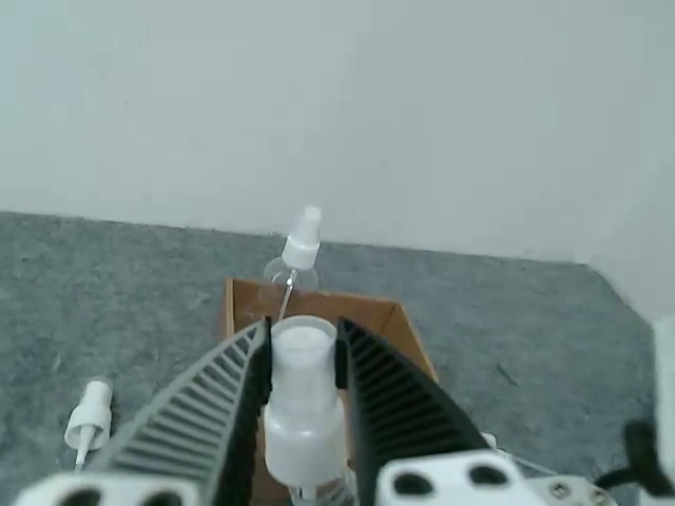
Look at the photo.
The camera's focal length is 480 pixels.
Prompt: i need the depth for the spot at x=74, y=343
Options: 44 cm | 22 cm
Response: 44 cm

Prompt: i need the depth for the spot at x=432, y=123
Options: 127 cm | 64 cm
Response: 64 cm

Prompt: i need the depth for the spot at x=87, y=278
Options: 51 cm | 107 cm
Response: 51 cm

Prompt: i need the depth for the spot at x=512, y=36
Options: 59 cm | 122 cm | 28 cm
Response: 59 cm

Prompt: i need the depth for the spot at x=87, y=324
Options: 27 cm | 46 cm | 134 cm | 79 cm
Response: 46 cm

